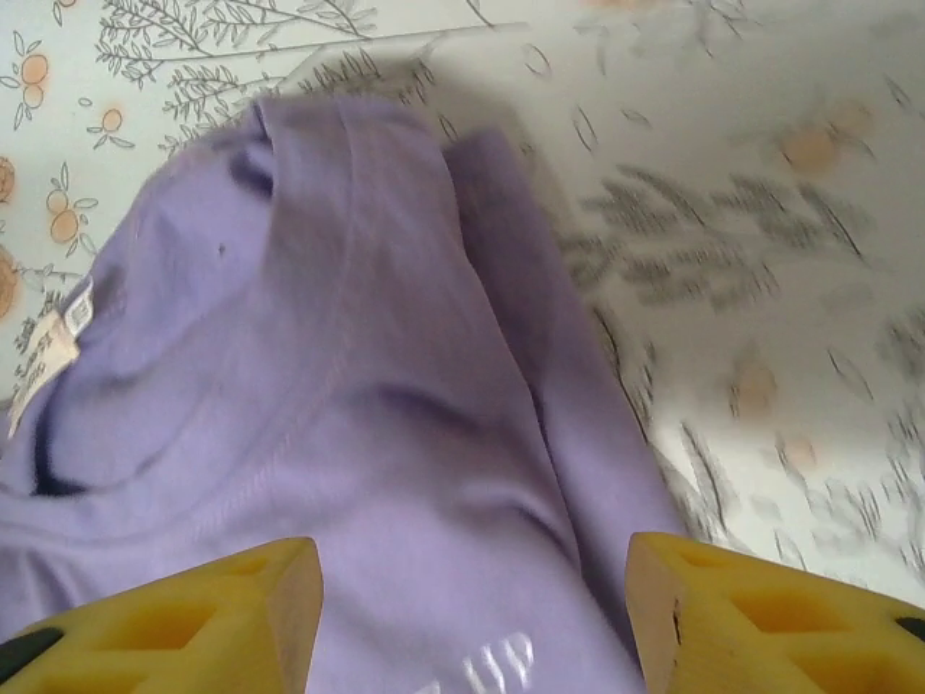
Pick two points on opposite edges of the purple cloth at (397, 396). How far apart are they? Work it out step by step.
Actual size ≈ 16.7 cm
Endpoints: (36, 396), (623, 396)
Size in pixels = 623 − 36 = 587 px
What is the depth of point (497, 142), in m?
0.157
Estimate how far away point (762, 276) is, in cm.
14.2
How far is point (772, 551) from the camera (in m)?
0.141
